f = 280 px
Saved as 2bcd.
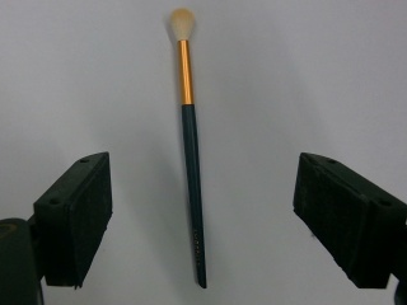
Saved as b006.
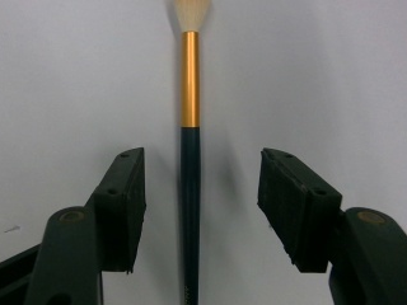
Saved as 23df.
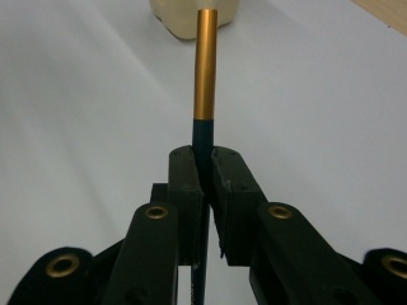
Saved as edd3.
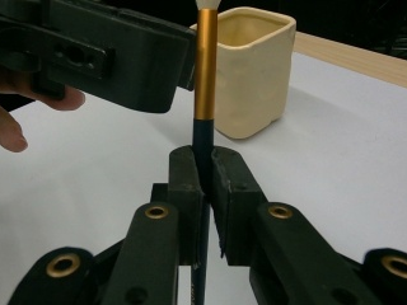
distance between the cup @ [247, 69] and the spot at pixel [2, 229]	277 mm
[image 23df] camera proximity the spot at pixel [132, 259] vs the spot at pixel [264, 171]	the spot at pixel [132, 259]
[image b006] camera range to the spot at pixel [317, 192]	69 mm
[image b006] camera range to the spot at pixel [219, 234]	121 mm
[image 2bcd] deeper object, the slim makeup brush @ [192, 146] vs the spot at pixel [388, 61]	the spot at pixel [388, 61]
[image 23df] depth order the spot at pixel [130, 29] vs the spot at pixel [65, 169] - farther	the spot at pixel [130, 29]
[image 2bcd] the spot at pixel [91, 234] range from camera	75 mm
